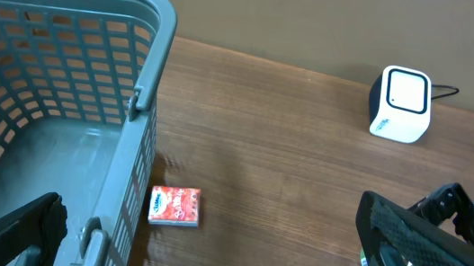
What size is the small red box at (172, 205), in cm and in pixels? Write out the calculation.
True size ≈ 7.1 cm
Opposite edges: (150, 204), (198, 207)
Size in the image = √((198 − 150)² + (207 − 204)²) = 48 px
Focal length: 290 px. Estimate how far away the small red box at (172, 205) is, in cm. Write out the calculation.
Depth = focal length × true size / size in the image = 290 × 7.1 / 48 = 42.9 cm
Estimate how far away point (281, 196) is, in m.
0.48
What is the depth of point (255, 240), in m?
0.43
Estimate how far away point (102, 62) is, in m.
0.39
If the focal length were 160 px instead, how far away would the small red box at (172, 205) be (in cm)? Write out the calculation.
Depth = focal length × true size / size in the image = 160 × 7.1 / 48 = 23.7 cm
